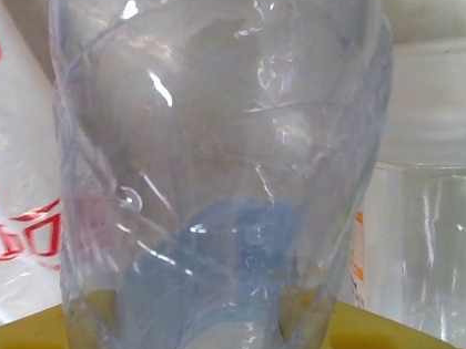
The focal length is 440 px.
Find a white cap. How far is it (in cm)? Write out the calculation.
Position in the image: (465, 103)
Opposite edges: (459, 40), (459, 166)
Span in pixels = 166 - 40 = 126 px
Real span: about 3.8 cm
Depth = focal length * real span / span in pixels = 440 * 3.8 / 126 = 13.3 cm
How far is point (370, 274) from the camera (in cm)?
15.4
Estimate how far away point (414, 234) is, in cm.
14.3
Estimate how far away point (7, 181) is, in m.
0.15
